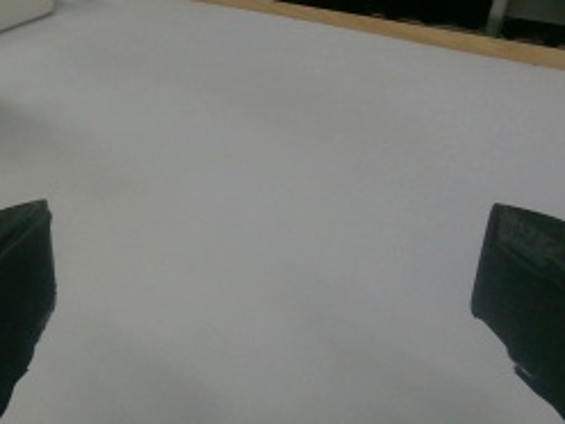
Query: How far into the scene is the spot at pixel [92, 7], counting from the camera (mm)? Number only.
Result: 488
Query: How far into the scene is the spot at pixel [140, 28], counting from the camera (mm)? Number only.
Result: 442
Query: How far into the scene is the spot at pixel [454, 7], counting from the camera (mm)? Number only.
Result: 1688
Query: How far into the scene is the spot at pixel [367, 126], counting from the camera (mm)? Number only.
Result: 312
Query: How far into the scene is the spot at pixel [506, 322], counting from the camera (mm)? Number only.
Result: 90
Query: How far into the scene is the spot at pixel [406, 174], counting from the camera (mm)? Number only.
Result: 274
